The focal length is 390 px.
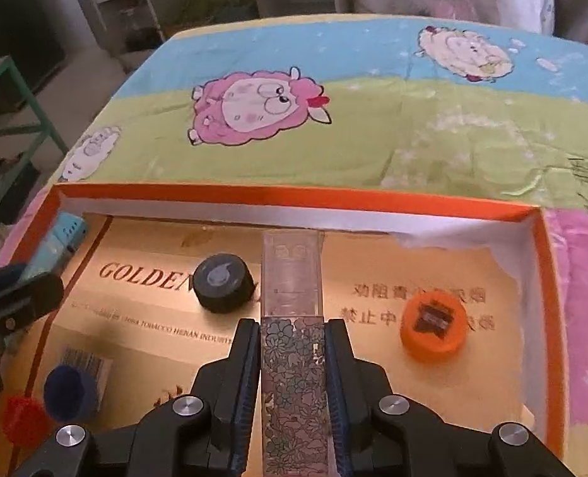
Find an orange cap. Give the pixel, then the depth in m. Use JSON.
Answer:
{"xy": [433, 325], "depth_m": 0.155}

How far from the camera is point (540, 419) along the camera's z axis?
0.402ft

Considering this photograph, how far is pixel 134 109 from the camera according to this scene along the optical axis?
334 mm

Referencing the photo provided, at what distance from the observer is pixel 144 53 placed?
171.0cm

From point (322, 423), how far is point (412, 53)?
0.322m

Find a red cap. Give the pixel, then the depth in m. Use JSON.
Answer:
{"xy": [23, 419], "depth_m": 0.154}

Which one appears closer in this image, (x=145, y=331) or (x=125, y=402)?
(x=125, y=402)

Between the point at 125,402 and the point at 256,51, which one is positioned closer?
the point at 125,402

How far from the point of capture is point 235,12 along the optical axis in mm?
1473

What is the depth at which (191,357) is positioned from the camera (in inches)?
6.94

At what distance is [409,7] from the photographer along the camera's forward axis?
964 millimetres

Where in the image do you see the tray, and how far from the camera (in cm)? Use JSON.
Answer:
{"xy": [302, 196], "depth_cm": 19.4}

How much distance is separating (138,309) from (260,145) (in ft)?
0.455

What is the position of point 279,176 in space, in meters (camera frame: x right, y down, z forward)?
(-0.009, -0.040, 0.246)

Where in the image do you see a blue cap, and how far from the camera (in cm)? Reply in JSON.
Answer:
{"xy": [70, 389], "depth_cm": 16.2}

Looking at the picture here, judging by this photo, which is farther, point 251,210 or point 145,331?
point 251,210

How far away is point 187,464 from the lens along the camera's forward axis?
64 mm

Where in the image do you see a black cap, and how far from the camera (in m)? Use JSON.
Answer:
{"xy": [223, 282], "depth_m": 0.187}

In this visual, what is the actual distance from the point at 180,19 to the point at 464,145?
1.770 meters

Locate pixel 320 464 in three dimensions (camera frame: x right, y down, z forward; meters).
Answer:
(0.007, 0.061, 0.092)

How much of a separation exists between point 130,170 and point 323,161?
0.147 m

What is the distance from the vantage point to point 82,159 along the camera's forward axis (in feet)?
0.988
